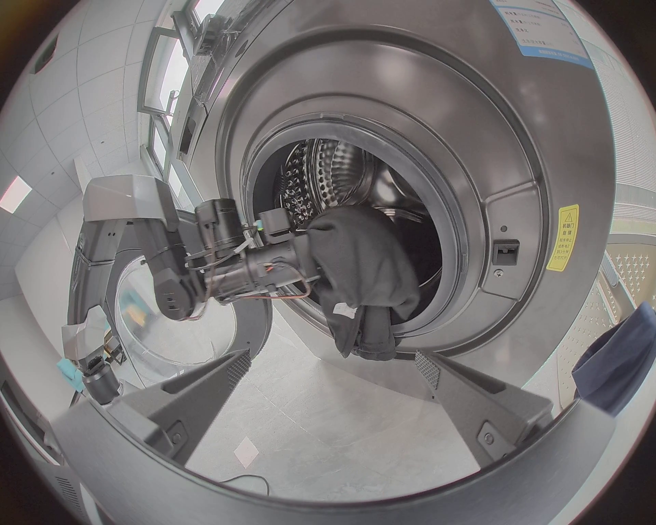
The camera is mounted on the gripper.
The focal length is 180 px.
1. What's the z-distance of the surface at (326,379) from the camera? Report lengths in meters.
0.538 metres
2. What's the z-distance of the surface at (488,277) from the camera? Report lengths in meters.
0.125 metres
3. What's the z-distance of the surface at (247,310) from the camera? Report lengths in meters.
0.356 metres
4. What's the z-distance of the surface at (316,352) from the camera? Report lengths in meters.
0.579 metres
